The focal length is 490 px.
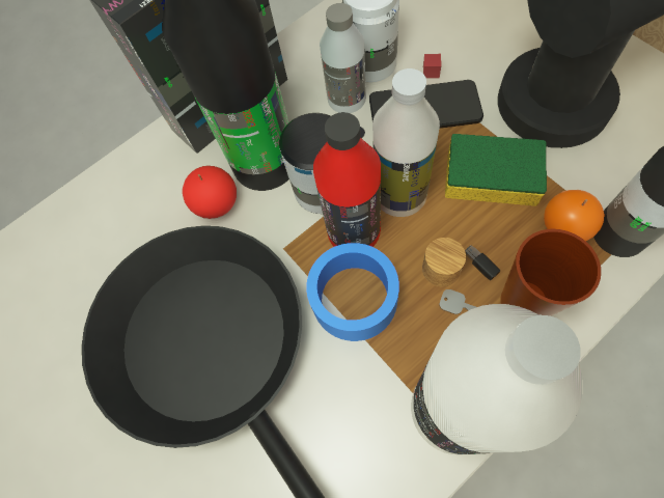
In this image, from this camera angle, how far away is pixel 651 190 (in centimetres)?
45.6

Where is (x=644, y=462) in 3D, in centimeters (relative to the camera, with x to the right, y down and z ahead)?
(73.0, 49.8, 115.0)

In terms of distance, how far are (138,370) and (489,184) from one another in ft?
1.487

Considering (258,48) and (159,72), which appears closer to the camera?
(258,48)

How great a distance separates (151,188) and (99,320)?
0.192 metres

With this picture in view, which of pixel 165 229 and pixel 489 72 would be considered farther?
pixel 489 72

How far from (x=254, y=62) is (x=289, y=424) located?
365 mm

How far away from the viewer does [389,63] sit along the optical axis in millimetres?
663

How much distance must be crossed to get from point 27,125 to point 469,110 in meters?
1.661

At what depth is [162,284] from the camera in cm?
59.3

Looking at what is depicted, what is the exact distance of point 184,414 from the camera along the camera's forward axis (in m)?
0.531

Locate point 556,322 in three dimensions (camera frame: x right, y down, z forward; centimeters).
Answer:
(10.6, 3.4, 23.1)

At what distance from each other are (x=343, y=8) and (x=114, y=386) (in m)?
0.487

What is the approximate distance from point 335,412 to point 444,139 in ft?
1.205

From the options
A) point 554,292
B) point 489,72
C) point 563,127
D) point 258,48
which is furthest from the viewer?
point 489,72

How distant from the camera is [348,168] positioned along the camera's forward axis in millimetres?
439

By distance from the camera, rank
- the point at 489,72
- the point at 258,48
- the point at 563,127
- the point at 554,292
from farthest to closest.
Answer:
the point at 489,72 → the point at 563,127 → the point at 554,292 → the point at 258,48

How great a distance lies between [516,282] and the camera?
1.513 feet

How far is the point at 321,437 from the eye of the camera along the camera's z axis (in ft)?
1.685

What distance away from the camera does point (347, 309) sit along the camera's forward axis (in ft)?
1.852

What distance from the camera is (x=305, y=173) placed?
1.727 feet

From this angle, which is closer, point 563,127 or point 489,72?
point 563,127

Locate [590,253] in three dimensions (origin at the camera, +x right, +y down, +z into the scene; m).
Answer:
(0.236, 0.004, 0.449)
